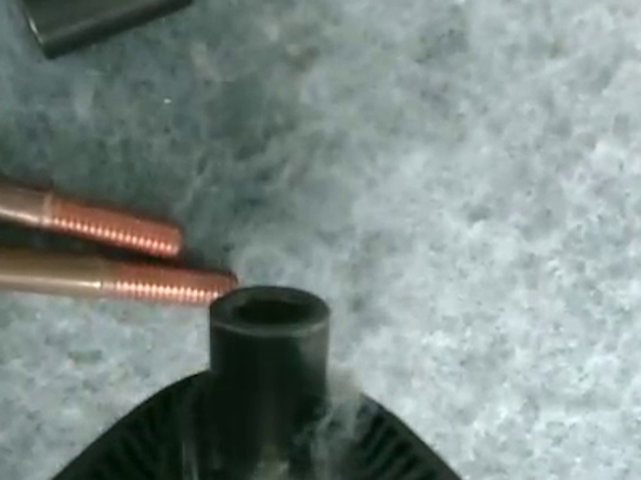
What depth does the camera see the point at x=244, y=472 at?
About 4.1in.
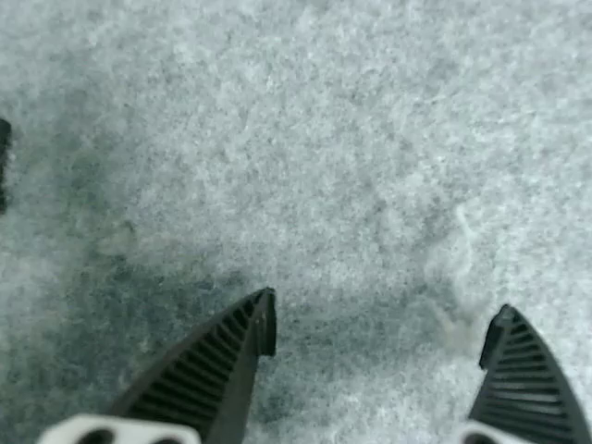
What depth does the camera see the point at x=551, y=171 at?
About 5.1in.
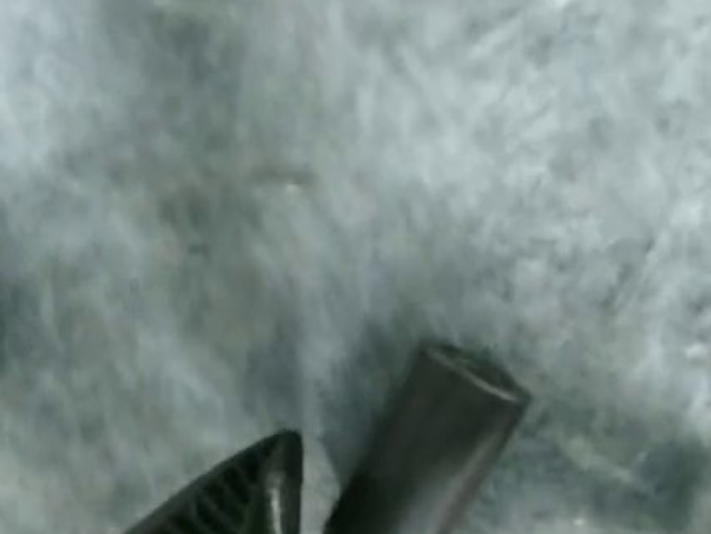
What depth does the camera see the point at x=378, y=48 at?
About 4.4in.
